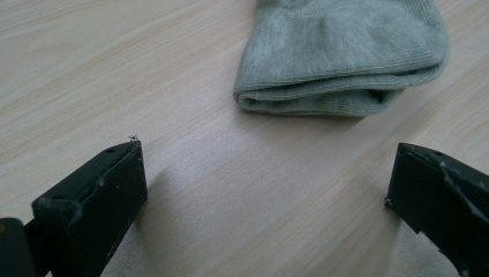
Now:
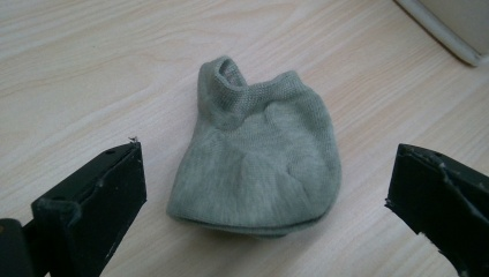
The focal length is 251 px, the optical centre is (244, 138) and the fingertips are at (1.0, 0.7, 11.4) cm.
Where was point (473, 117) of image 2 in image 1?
out of view
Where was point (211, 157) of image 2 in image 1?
[280, 37]
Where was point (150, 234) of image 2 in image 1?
[211, 131]
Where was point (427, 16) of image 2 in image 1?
out of view
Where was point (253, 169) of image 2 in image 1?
[339, 21]
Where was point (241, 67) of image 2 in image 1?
out of view
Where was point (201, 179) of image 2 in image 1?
[272, 55]
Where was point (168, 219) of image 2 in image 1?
[235, 112]
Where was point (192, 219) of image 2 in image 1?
[269, 86]
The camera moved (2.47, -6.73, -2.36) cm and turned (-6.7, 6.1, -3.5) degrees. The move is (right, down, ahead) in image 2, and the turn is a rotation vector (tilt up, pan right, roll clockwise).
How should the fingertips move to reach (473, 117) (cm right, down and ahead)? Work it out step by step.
Same point in image 1: out of view, so can't triangulate
Estimated depth ≈ 17.9 cm
Right of the camera ≈ 16.5 cm
Down from the camera ≈ -1.6 cm
Offset = (right, down, depth) - fingertips = (16.5, -1.6, 17.9) - (1.0, 0.7, 11.4) = (15.5, -2.3, 6.5) cm
Is that point where the fingertips would close? no
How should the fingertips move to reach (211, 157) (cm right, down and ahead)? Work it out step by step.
Same point in image 1: (280, 37)
Lens distortion: small
With the camera's turn undone = (280, 37) rotated by (6.7, -6.1, 3.5) degrees = (262, 4)
Shift in y = 4 - 157 = -153 px
Pixels from centre = 4 - 138 = -134 px
Depth = (focal length * move down - pixels from centre * move ahead) / shift = (251 * (-6.73) - (-134) * (-2.36)) / (-153) = (-1689.23 - 316.24) / (-153) = -2005.47 / (-153) = 13.1 cm
Right of the camera = (x - centre x) * depth / focal length = (211 - 244) * 13.1 / 251 = -1.7 cm
Down from the camera = (y - centre y) * depth / focal length = (157 - 138) * 13.1 / 251 = 1.0 cm
Offset = (right, down, depth) - fingertips = (-1.7, 1.0, 13.1) - (1.0, 0.7, 11.4) = (-2.7, 0.3, 1.7) cm
Is that point where the fingertips would close? no
